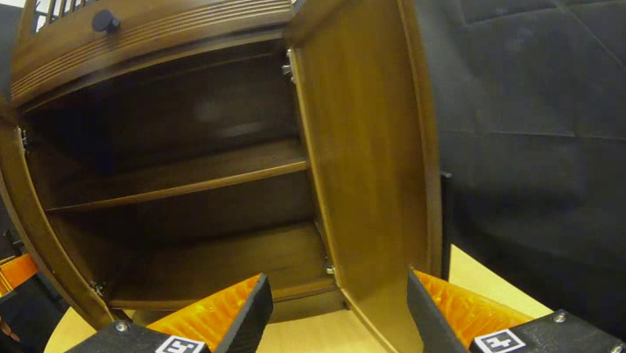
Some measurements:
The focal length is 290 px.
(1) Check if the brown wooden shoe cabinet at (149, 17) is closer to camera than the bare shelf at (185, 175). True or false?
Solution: true
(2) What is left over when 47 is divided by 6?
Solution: The remainder is 5.
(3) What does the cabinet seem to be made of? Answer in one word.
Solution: Wood
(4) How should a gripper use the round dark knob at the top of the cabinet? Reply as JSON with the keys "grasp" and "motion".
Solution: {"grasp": "close the fingers around the sides of the knob", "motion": "pull gently and straight outward"}
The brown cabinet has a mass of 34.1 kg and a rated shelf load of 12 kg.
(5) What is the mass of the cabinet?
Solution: 34.1 kg
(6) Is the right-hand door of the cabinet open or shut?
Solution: The right-hand door is open.
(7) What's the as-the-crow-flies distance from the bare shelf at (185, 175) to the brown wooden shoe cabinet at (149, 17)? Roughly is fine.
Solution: 32 centimeters
